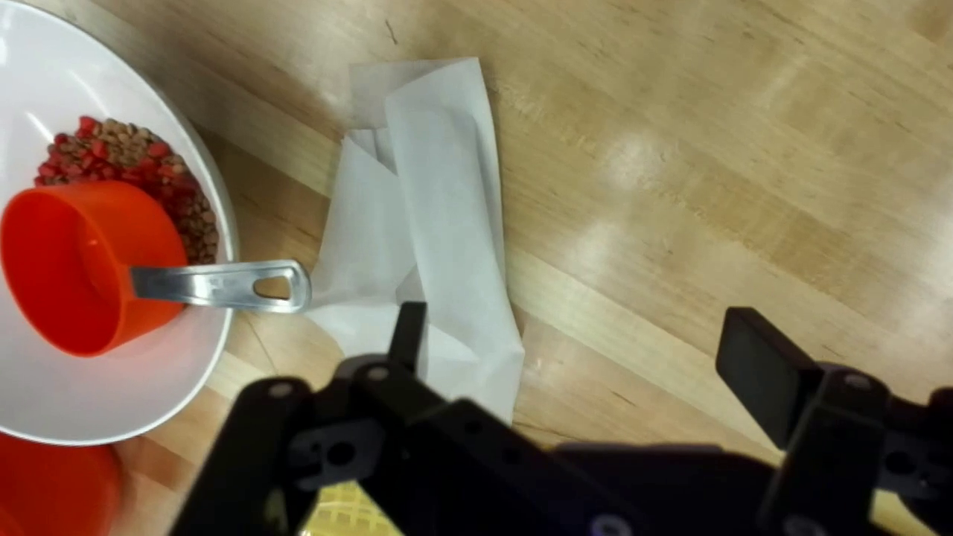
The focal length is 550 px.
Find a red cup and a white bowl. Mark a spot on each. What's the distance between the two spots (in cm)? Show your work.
Red cup: at (84, 310), depth ~ 25.5 cm
White bowl: at (77, 400), depth ~ 24.4 cm
Gap in the image plane ~ 4.0 cm
Depth gap = 25.5 - 24.4 = 1.1 cm
Straight-line distance = sqrt(gap in the image plane**2 + depth gap**2) = sqrt(4.0**2 + 1.1**2) = 4.1 cm
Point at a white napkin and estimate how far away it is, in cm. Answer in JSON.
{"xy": [412, 248], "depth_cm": 25.9}
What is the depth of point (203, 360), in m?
0.224
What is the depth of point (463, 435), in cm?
8.6
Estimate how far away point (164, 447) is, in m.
0.318
